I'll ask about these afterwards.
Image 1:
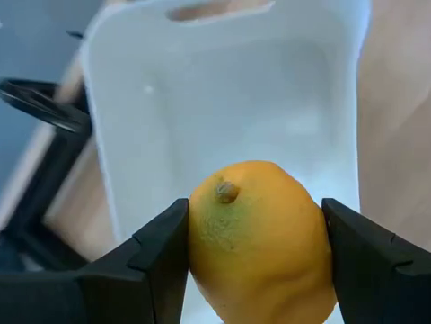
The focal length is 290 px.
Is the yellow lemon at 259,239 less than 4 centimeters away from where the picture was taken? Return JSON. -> {"estimate": false}
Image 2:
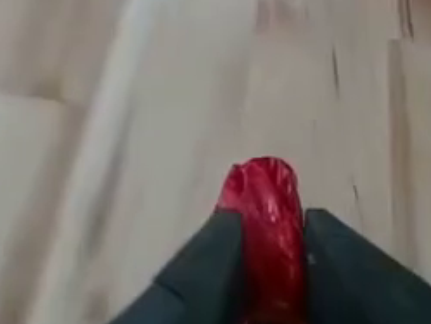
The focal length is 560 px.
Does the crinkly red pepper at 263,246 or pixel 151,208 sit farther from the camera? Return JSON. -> {"estimate": "pixel 151,208"}
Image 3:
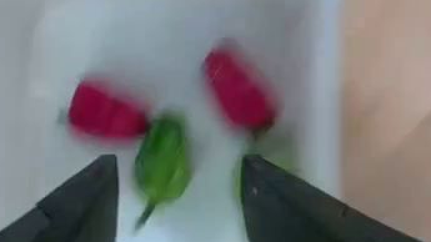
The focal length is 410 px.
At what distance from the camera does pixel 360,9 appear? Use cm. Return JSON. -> {"estimate_cm": 18.3}
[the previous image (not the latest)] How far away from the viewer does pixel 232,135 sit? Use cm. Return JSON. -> {"estimate_cm": 16.1}
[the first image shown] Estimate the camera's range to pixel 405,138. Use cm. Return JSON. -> {"estimate_cm": 19.3}
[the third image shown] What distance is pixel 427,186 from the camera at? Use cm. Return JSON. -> {"estimate_cm": 17.8}
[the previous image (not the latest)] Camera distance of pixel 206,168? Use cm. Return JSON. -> {"estimate_cm": 15.5}
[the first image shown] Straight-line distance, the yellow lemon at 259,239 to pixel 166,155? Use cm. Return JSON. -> {"estimate_cm": 14.7}
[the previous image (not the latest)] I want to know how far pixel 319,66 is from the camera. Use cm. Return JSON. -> {"estimate_cm": 17.5}
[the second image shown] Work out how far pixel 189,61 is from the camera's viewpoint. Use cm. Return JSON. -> {"estimate_cm": 17.4}
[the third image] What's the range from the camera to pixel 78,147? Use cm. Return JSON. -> {"estimate_cm": 17.8}
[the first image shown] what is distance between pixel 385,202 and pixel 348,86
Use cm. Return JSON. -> {"estimate_cm": 8.7}
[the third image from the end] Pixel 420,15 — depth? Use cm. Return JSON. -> {"estimate_cm": 17.9}
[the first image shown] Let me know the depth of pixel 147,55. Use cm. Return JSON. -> {"estimate_cm": 19.4}
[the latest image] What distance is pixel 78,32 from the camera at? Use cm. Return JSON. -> {"estimate_cm": 18.2}
